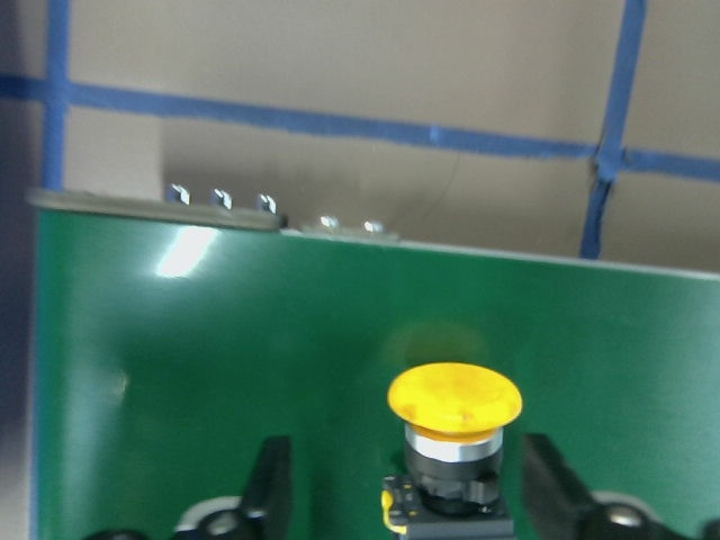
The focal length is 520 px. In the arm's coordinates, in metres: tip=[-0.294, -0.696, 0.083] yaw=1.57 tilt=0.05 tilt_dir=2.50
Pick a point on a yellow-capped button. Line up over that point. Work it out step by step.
Yellow-capped button: pixel (458, 399)
Spot straight below the gripper: (401, 452)
Offset right in the picture: about 0.017 m
Offset up in the picture: about 0.018 m
Picture right, in the arm's axes = (cos(yaw), sin(yaw)) = (cos(1.57), sin(1.57)) = (0.001, 1.000)
Picture up, in the arm's axes = (-sin(yaw), cos(yaw)) = (-1.000, 0.001)
Move = offset right * picture right + offset up * picture up = 0.017 * (0.001, 1.000) + 0.018 * (-1.000, 0.001) = (-0.018, 0.017) m
Goal = tip + move = (-0.294, -0.696) + (-0.018, 0.017) = (-0.312, -0.679) m
Length of the move = sqrt((-0.018)^2 + 0.017^2) = 0.025 m
Lined up before the move (within 0.02 m)? 0.025 >= 0.02, so no
